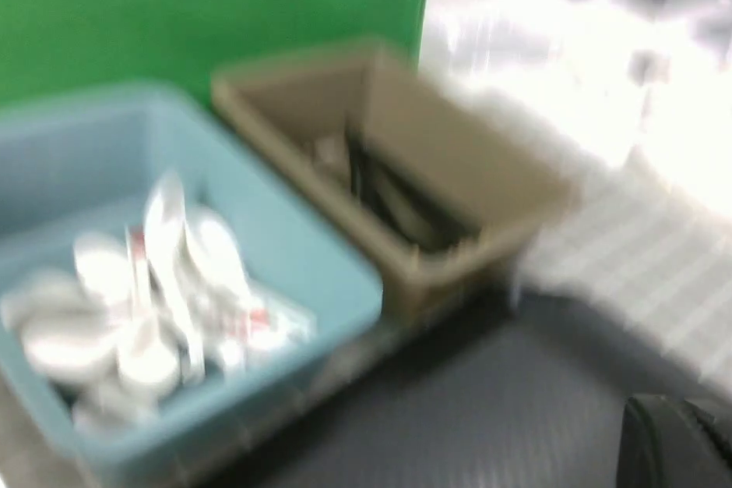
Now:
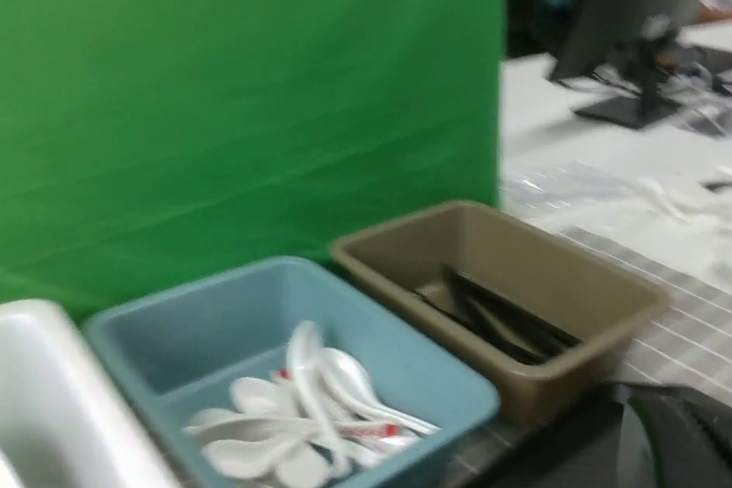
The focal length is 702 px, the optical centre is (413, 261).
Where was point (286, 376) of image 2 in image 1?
[140, 236]
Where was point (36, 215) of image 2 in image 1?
out of view
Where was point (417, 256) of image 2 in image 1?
[312, 110]
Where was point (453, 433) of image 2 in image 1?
[332, 339]
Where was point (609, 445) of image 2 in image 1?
[493, 351]
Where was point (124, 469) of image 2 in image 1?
out of view
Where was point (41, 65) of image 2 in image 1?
out of view
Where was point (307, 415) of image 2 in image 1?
[160, 288]
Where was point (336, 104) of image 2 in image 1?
out of view
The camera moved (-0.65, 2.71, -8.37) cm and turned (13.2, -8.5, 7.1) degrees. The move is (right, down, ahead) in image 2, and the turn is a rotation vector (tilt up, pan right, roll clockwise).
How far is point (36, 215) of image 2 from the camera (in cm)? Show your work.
Same point in image 1: out of view, so can't triangulate
Depth ≈ 55.5 cm
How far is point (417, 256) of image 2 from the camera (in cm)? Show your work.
Same point in image 1: (312, 110)
Lens distortion: small
With the camera's turn undone = (312, 110) rotated by (-13.2, 8.5, -7.1) degrees = (411, 281)
Shift in y = 281 − 256 = 25 px
Pixels from centre = 281 − 261 = 20 px
Depth = (focal length × move down − pixels from centre × move ahead) ÷ shift = (702 × 2.71 − 20 × (-8.37)) ÷ 25 = (1902.42 − (-167.4)) ÷ 25 = 2069.82 ÷ 25 = 82.8 cm
